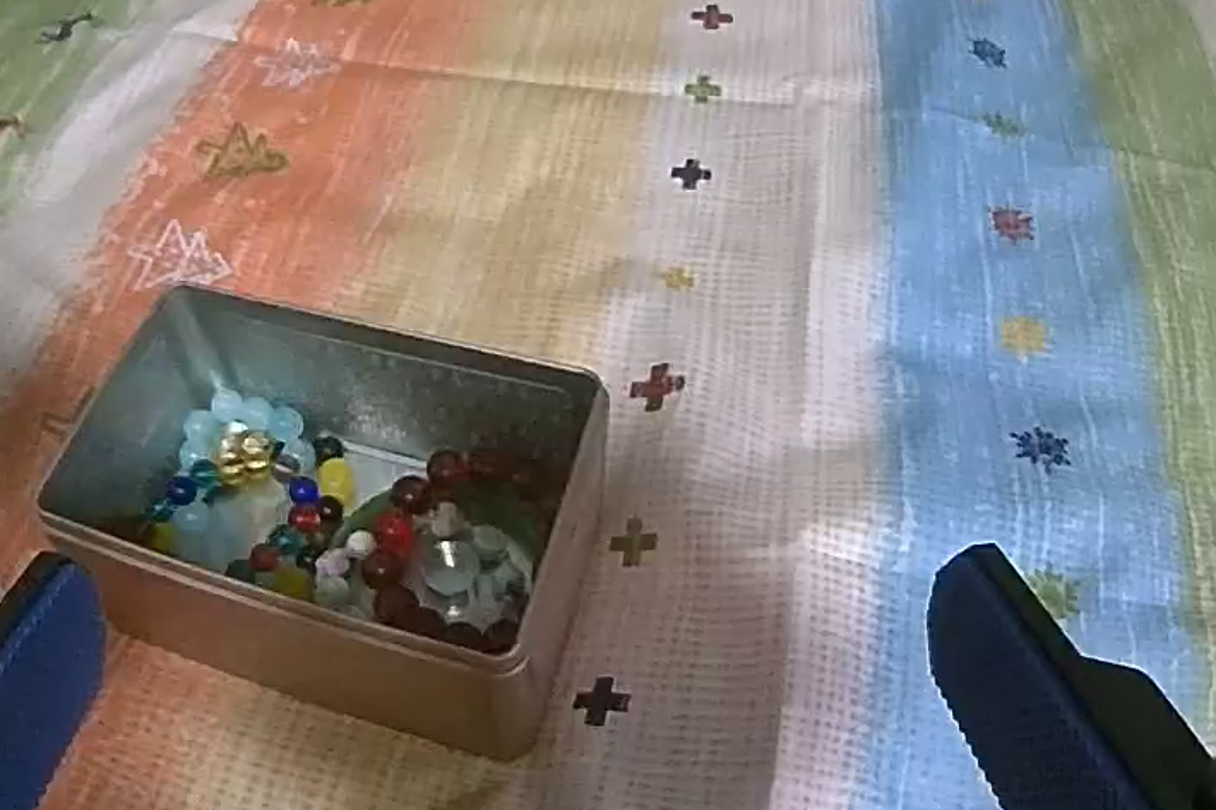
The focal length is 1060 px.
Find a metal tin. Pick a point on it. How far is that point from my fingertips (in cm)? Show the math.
Where the fingertips would meet: pixel (543, 574), depth ≈ 12.9 cm
Metal tin: pixel (379, 389), depth ≈ 31.8 cm
Forward = object depth - fingertip depth = 31.8 - 12.9 = 18.9 cm
Right of the fingertips ≈ -4.8 cm
Down from the fingertips ≈ -0.4 cm
Straight-line distance = √(forward² + right² + down²) = √(18.9² + (-4.8)² + (-0.4)²) = 19.5 cm
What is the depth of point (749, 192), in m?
0.421
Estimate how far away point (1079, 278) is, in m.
0.387
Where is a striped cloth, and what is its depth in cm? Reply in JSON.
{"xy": [1093, 196], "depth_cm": 41.6}
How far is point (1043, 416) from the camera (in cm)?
34.4
